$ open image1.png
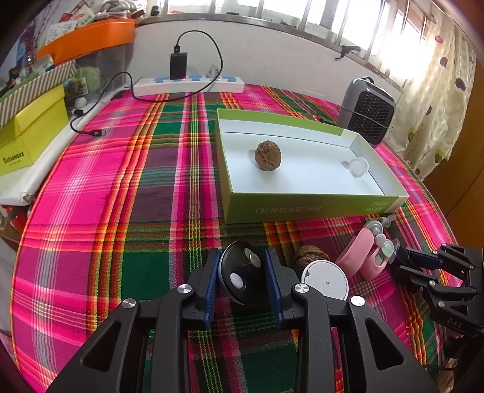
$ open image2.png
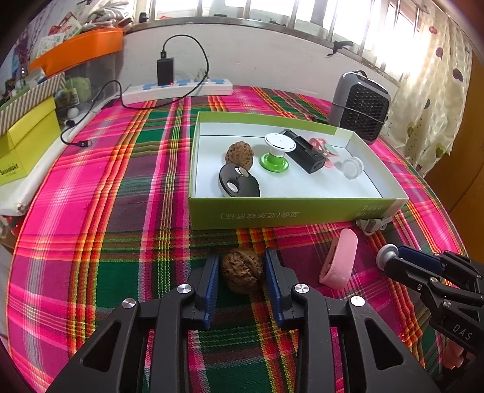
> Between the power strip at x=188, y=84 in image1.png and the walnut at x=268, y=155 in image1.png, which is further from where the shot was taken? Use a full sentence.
Of the walnut at x=268, y=155 in image1.png and the power strip at x=188, y=84 in image1.png, the more distant from the viewpoint is the power strip.
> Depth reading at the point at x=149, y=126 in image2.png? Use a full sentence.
The point at x=149, y=126 in image2.png lies at roughly 240mm from the camera.
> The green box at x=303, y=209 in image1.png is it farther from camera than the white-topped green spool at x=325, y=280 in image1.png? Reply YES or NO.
YES
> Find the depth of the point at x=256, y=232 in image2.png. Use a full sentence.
From where the picture was taken, the point at x=256, y=232 in image2.png is about 146mm away.
